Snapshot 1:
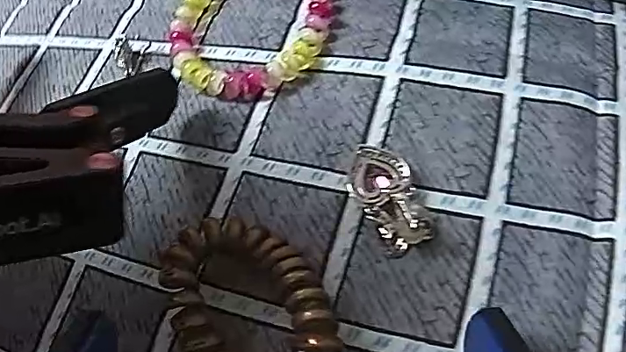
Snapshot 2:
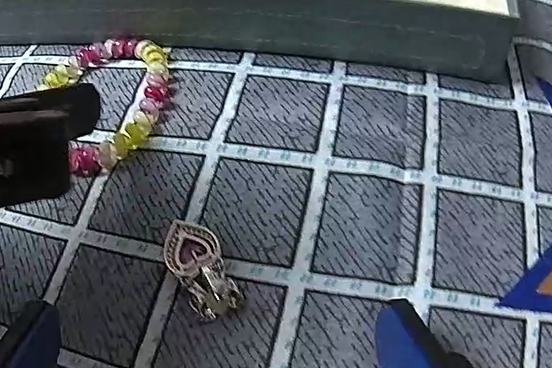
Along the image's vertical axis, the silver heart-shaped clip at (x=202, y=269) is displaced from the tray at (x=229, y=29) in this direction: down.
